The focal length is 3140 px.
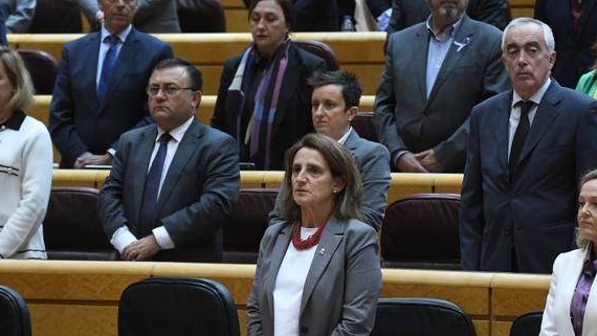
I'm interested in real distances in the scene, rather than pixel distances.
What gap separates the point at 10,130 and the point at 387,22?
12.2 feet

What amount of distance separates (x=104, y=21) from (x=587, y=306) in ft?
15.1

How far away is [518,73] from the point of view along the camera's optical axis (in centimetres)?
920

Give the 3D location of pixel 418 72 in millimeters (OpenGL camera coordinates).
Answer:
(418, 332, -10947)

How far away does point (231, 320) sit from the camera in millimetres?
8498

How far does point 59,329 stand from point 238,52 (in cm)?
438

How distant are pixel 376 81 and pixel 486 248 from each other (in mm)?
4255

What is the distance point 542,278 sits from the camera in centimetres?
848

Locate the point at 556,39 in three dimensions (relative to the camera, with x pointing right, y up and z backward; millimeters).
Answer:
(959, 479, -11677)

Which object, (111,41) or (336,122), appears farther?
(111,41)

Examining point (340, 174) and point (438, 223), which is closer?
point (340, 174)

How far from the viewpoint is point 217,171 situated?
973cm

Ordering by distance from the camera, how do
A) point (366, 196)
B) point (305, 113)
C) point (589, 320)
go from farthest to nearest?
point (305, 113)
point (366, 196)
point (589, 320)

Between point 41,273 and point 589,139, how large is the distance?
169 centimetres

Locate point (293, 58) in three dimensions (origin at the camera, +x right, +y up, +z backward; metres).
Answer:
(-0.02, 0.39, -11.09)

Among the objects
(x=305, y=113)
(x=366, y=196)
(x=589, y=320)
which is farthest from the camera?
(x=305, y=113)

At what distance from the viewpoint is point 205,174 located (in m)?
9.76

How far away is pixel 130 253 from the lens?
954 centimetres

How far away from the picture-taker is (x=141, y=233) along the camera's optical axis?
980 centimetres

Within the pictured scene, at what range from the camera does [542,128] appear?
909cm

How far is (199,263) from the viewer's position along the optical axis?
959 centimetres

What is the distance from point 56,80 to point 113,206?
2926 mm

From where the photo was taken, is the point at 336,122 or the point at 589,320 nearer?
the point at 589,320
